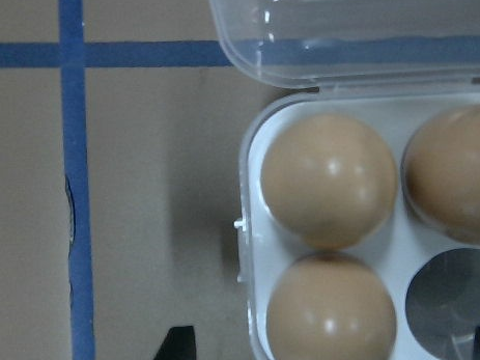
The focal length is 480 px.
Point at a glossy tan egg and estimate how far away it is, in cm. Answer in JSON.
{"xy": [329, 170], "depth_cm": 13.2}
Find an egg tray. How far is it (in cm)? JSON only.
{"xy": [400, 248], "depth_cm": 16.4}
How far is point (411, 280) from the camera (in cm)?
16.7
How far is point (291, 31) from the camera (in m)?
0.182
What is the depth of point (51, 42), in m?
0.190
